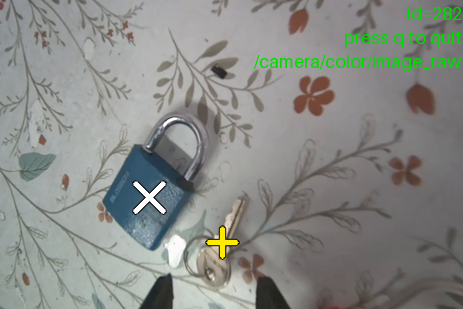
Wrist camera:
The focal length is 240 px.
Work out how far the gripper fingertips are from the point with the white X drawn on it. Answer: Approx. 0.048 m.
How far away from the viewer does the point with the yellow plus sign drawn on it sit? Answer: Approx. 0.120 m.
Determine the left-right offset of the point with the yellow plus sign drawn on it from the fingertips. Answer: Right 0.005 m.
